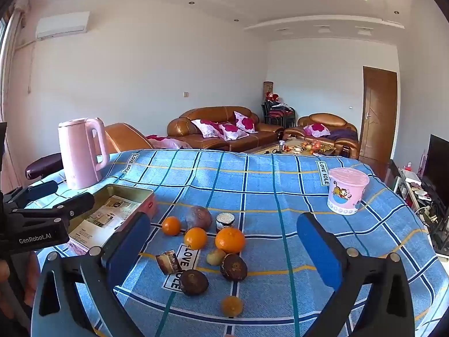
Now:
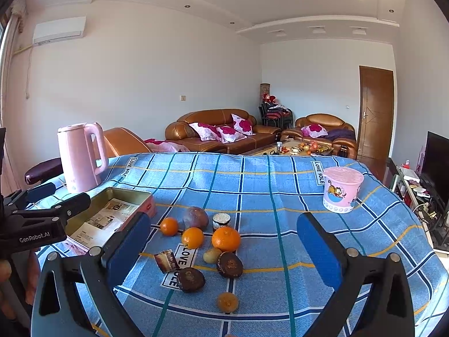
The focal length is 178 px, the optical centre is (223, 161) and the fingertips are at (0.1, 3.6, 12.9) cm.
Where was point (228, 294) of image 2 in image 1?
[232, 297]
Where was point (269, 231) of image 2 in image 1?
[274, 232]
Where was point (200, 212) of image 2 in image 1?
[203, 212]
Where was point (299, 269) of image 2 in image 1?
[304, 273]
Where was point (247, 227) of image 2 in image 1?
[251, 228]
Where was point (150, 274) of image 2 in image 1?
[151, 275]
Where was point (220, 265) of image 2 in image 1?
[224, 268]
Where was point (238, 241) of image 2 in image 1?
[242, 242]
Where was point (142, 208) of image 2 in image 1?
[143, 206]
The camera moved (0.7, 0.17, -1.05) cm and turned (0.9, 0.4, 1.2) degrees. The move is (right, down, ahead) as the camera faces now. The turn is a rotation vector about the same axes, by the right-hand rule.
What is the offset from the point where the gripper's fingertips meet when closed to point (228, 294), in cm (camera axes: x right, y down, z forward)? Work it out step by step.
Match in image 1: (232, 297)
Lens distortion: too large to triangulate
Estimated depth: about 17.0 cm
Right of the camera: about 0.7 cm
Down from the camera: about 15.9 cm
Offset = (right, down, depth) - fingertips = (0.7, 15.9, 17.0) - (0.1, 3.6, 12.9) = (0.6, 12.3, 4.1) cm
Between the fingers? no
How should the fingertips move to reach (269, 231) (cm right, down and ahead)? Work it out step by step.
Match in image 1: (274, 232)
Lens distortion: small
Corrected for the turn = (274, 232) rotated by (-0.9, -0.4, -1.2) degrees = (274, 234)
Disparity in x = 274 - 269 = 5 px, too small to triangulate
Estimated depth: about 30.1 cm
Right of the camera: about 8.5 cm
Down from the camera: about 12.8 cm
Offset = (right, down, depth) - fingertips = (8.5, 12.8, 30.1) - (0.1, 3.6, 12.9) = (8.4, 9.2, 17.2) cm
Between the fingers? no
